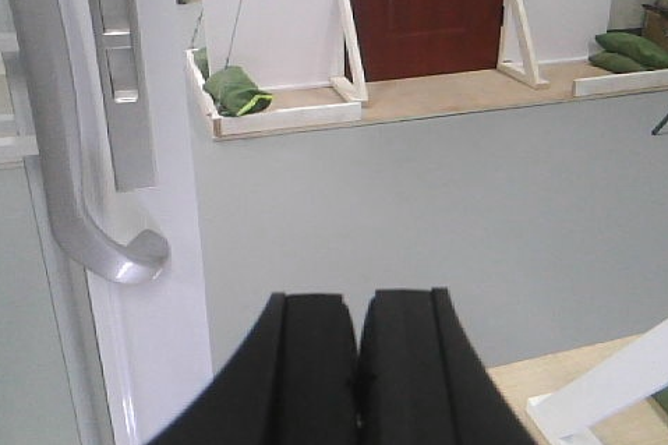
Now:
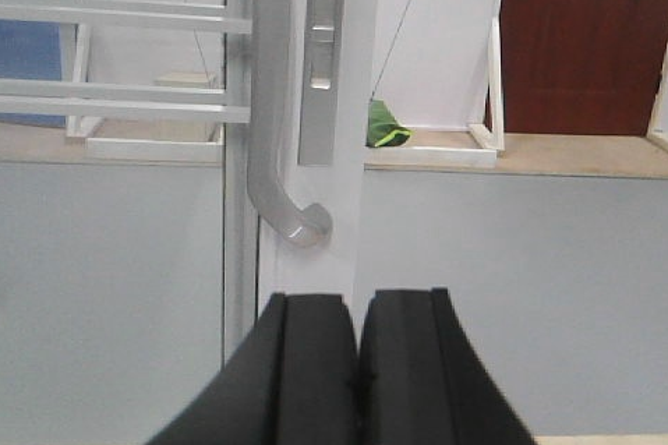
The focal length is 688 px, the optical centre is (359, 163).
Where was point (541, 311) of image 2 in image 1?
[421, 257]
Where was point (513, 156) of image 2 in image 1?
[378, 105]
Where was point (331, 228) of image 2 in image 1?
[169, 253]
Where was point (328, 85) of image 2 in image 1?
[135, 97]
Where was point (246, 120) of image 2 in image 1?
[41, 151]
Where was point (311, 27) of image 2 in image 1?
[101, 33]
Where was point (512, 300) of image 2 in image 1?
[393, 251]
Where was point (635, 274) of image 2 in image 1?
[502, 204]
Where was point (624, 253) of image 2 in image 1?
[490, 185]
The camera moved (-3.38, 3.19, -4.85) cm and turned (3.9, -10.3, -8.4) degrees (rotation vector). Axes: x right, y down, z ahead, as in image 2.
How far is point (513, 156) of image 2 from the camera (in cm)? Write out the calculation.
In image 1: (378, 105)
Lens distortion: small
Without the rotation = (378, 105) rotated by (-3.9, 10.3, 8.4) degrees = (508, 164)
Shift in y = 164 - 156 = 8 px, too small to triangulate
Estimated depth ≈ 313.3 cm
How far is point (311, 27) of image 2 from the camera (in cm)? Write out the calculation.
In image 1: (101, 33)
Lens distortion: small
Without the rotation = (101, 33) rotated by (-3.9, 10.3, 8.4) degrees = (253, 60)
Shift in x = 253 - 311 = -58 px
Pixels from centre = 253 - 359 = -106 px
Depth = (focal length * move right - pixels from centre * move ahead) / shift = (688 * (-3.38) - (-106) * (-4.85)) / (-58) = (-2325.44 - 514.1) / (-58) = -2839.54 / (-58) = 49.0 cm
